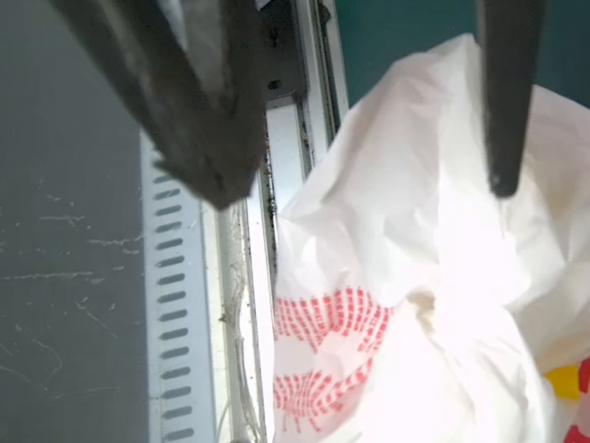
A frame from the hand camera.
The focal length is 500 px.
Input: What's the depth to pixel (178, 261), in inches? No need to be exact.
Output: The camera is 15 in from pixel (178, 261).
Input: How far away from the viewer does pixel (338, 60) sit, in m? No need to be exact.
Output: Looks like 0.38 m.
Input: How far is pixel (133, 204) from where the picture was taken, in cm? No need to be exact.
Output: 39 cm or so.
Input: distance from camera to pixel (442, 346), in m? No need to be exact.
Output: 0.08 m.
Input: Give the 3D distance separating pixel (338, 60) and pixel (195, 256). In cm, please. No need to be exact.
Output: It's about 16 cm.
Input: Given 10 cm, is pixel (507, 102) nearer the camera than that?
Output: Yep.
